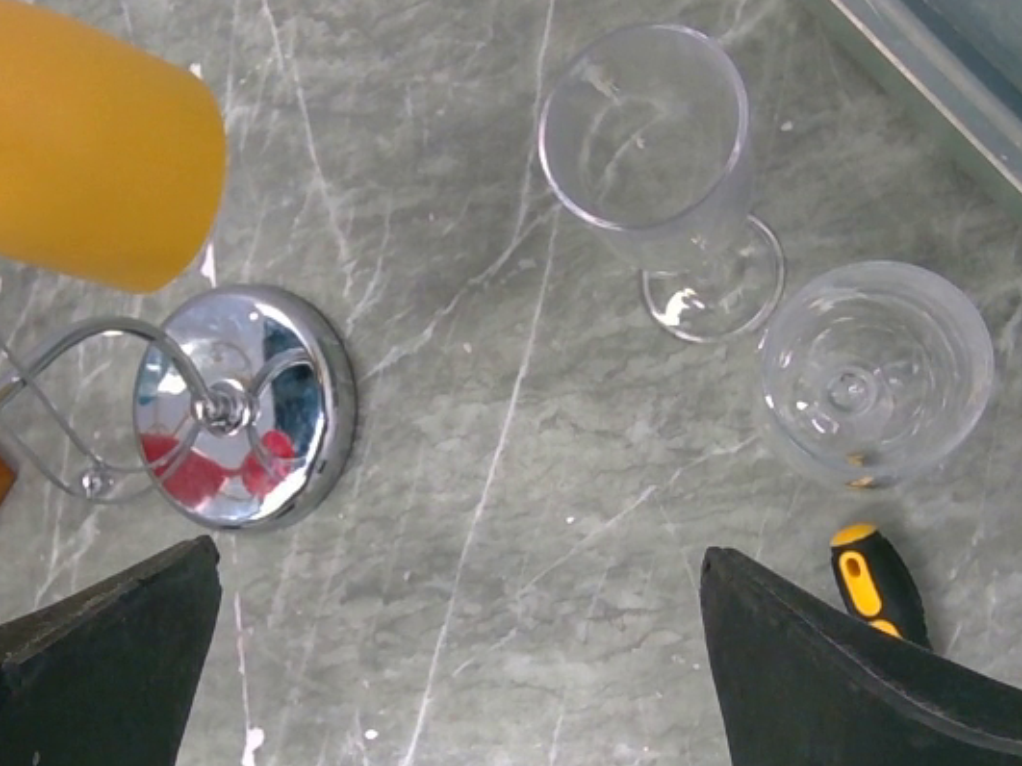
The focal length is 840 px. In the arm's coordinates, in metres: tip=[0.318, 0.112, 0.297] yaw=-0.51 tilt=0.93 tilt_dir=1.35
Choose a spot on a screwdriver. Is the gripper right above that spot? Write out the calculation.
Screwdriver: pixel (870, 574)
Where the gripper would land: (690, 497)
Offset right in the picture: about 0.081 m
Offset up in the picture: about -0.032 m
Picture right, in the arm's axes = (cos(yaw), sin(yaw)) = (cos(-0.51), sin(-0.51)) = (0.873, -0.488)
Picture up, in the arm's axes = (-sin(yaw), cos(yaw)) = (0.488, 0.873)
Move = offset right * picture right + offset up * picture up = 0.081 * (0.873, -0.488) + (-0.032) * (0.488, 0.873) = (0.055, -0.067) m
New position = tip + move = (0.318, 0.112) + (0.055, -0.067) = (0.373, 0.045) m
Distance to move = sqrt(0.055^2 + (-0.067)^2) = 0.087 m
Lined up (within 0.02 m)? 0.087 >= 0.02, so no
